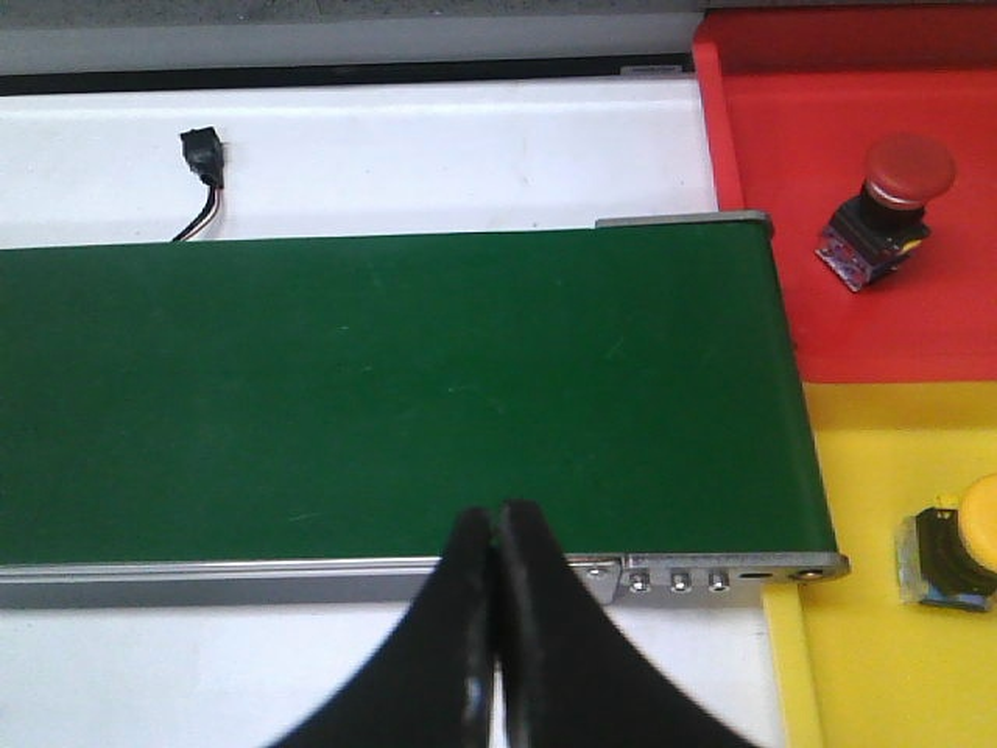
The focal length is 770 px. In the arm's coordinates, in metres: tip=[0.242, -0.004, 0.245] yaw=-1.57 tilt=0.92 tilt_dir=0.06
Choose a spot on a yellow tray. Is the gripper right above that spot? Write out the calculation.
Yellow tray: pixel (877, 670)
Where the gripper would land: (553, 712)
Gap right in the image ≈ 0.130 m
Gap up in the image ≈ 0.021 m
Image right, in the arm's axes = (cos(yaw), sin(yaw)) = (cos(-1.57), sin(-1.57)) = (0.001, -1.000)
Image up, in the arm's axes = (-sin(yaw), cos(yaw)) = (1.000, 0.001)
Move = gap right · image right + gap up · image up = 0.130 · (0.001, -1.000) + 0.021 · (1.000, 0.001) = (0.021, -0.130) m
Goal = tip + move = (0.242, -0.004) + (0.021, -0.130) = (0.263, -0.134) m
Length of the move = √(0.021² + (-0.130)²) = 0.132 m
Lined up (within 0.02 m)? 0.132 ≥ 0.02, so no
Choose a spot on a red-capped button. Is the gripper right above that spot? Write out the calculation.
Red-capped button: pixel (908, 167)
Where the gripper would land: (553, 712)
Gap right in the image ≈ 0.171 m
Gap up in the image ≈ 0.216 m
Image right, in the arm's axes = (cos(yaw), sin(yaw)) = (cos(-1.57), sin(-1.57)) = (0.001, -1.000)
Image up, in the arm's axes = (-sin(yaw), cos(yaw)) = (1.000, 0.001)
Move = gap right · image right + gap up · image up = 0.171 · (0.001, -1.000) + 0.216 · (1.000, 0.001) = (0.216, -0.171) m
Goal = tip + move = (0.242, -0.004) + (0.216, -0.171) = (0.458, -0.175) m
Length of the move = √(0.216² + (-0.171)²) = 0.275 m
Lined up (within 0.02 m)? 0.275 ≥ 0.02, so no
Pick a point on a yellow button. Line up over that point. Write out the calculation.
Yellow button: pixel (977, 510)
Where the gripper would land: (553, 712)
Gap right in the image ≈ 0.152 m
Gap up in the image ≈ 0.060 m
Image right, in the arm's axes = (cos(yaw), sin(yaw)) = (cos(-1.57), sin(-1.57)) = (0.001, -1.000)
Image up, in the arm's axes = (-sin(yaw), cos(yaw)) = (1.000, 0.001)
Move = gap right · image right + gap up · image up = 0.152 · (0.001, -1.000) + 0.060 · (1.000, 0.001) = (0.060, -0.152) m
Goal = tip + move = (0.242, -0.004) + (0.060, -0.152) = (0.302, -0.156) m
Length of the move = √(0.060² + (-0.152)²) = 0.163 m
Already lined up (within 0.02 m)? 0.163 ≥ 0.02, so no
